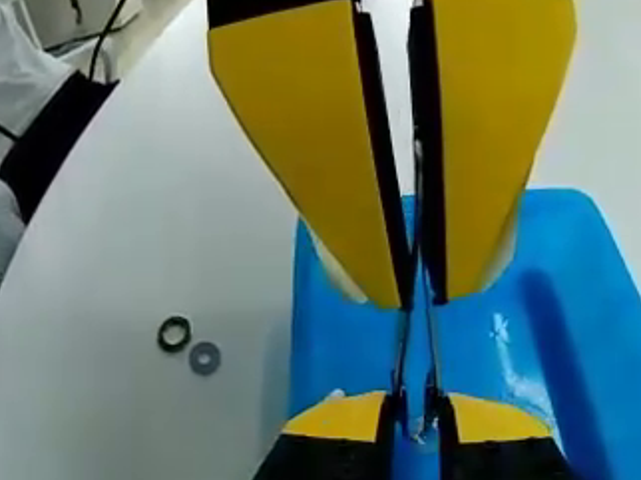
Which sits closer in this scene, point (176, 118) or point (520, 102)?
point (520, 102)

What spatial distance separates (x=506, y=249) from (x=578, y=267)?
121mm

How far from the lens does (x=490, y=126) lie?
2.06 inches

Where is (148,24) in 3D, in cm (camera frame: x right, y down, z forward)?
(-140.0, -154.6, 272.0)

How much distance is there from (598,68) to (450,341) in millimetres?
328

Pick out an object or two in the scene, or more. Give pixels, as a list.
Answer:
- tweezers (403, 355)

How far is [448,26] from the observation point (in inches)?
1.89

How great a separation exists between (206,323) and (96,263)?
0.091 m

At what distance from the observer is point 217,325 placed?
0.643 ft

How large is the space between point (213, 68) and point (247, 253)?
0.566 ft

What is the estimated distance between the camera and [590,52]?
34.0 centimetres

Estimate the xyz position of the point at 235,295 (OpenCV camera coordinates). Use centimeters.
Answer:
(-4.3, 2.8, 20.6)

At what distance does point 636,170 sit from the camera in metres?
0.225

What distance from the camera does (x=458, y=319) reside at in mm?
178

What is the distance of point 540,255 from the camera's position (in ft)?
0.577

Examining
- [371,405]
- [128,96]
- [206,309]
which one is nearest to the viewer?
[371,405]

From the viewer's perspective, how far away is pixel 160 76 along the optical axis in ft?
1.253

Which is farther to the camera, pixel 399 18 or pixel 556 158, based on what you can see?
pixel 399 18
